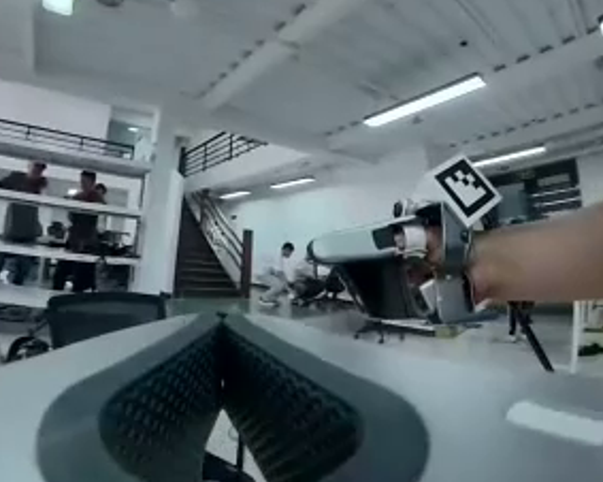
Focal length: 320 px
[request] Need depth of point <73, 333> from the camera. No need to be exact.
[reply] 0.9 meters
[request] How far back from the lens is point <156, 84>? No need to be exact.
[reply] 3.0 meters
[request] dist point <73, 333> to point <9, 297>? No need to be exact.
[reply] 1.7 meters
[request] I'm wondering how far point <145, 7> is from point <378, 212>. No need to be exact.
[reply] 4.3 meters
